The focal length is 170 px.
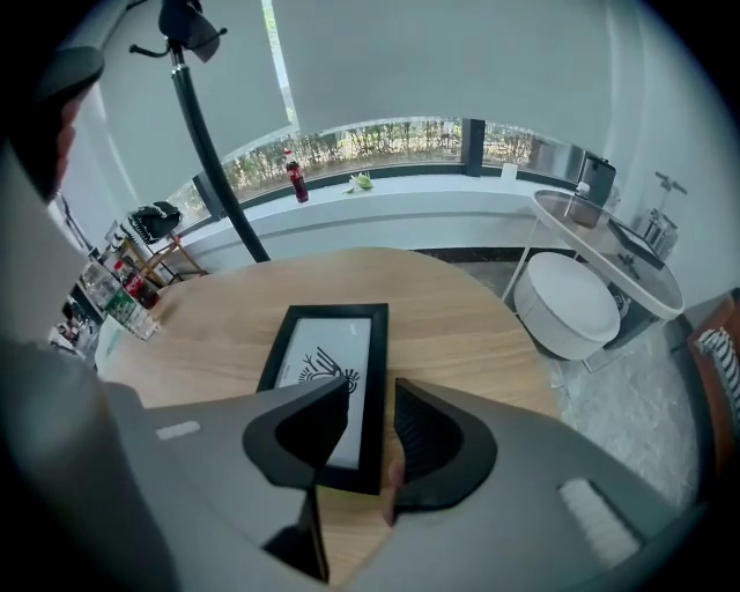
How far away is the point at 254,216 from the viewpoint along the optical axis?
2.601ft

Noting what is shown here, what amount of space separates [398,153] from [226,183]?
851mm

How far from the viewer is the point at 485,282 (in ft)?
2.61

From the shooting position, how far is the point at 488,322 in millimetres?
153

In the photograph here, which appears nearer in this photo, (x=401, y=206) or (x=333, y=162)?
(x=401, y=206)

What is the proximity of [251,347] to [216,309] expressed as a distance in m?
0.13

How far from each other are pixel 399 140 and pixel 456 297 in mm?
1003

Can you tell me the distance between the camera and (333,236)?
0.84 meters

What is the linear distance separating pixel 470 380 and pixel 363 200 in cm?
74.4

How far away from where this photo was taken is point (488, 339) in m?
0.14

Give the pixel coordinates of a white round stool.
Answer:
(576, 303)

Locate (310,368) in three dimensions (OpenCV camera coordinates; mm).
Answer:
(-55, 68, 146)

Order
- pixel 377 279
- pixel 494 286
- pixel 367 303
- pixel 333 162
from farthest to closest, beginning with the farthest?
pixel 333 162
pixel 494 286
pixel 377 279
pixel 367 303

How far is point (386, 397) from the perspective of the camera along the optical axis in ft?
0.42

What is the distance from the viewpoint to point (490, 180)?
0.70 metres

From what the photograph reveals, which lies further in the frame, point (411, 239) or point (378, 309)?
point (411, 239)

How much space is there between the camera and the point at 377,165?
83.7 centimetres

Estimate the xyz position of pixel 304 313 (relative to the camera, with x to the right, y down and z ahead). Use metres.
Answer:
(-0.074, 0.023, 0.185)
